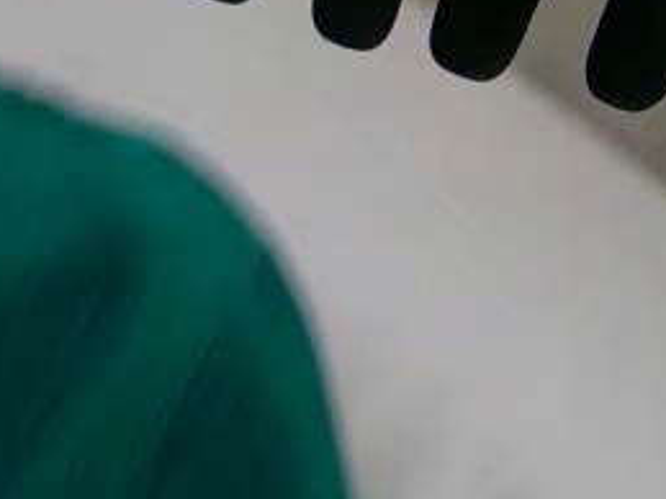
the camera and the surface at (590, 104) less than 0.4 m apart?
No

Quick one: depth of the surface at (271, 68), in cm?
Around 47.3 cm

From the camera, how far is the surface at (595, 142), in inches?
Around 26.0 in

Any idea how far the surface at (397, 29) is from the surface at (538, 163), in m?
Around 0.118 m

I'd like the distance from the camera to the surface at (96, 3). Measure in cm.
Around 42.7 cm

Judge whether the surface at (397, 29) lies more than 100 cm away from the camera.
No

